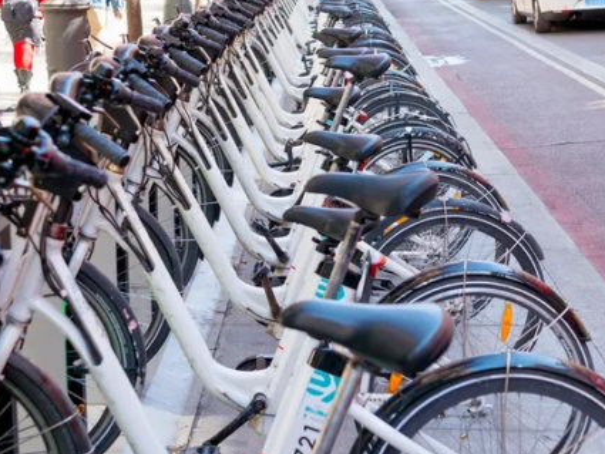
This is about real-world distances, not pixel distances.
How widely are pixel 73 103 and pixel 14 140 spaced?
1.61ft

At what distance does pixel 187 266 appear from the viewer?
5258 mm

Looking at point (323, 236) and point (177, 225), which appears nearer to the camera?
point (323, 236)

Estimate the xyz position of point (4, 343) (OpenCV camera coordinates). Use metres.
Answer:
(-0.69, 0.27, 3.03)

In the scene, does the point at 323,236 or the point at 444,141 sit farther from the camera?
the point at 444,141

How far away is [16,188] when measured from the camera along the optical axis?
9.37 feet

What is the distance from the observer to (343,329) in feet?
7.60

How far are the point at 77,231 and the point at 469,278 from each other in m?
1.14

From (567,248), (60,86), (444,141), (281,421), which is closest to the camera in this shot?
(281,421)

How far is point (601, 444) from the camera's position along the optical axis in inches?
116

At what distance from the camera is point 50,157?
257 centimetres

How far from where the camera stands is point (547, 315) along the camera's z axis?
3.73m

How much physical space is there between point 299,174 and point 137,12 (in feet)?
28.3

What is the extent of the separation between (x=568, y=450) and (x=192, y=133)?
2752 mm

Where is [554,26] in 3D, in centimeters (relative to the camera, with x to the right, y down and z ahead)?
(442, -352, 2237)

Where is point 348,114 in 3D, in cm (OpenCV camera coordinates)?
(23, -56, 635)

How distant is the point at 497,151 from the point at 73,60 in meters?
3.40

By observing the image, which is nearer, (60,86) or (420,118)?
(60,86)

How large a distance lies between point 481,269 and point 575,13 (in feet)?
59.4

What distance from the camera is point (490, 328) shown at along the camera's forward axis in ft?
12.8

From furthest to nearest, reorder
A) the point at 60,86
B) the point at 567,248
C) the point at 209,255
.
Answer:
the point at 567,248 → the point at 209,255 → the point at 60,86

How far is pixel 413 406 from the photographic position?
2.88 meters

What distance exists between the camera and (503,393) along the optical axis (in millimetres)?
2939
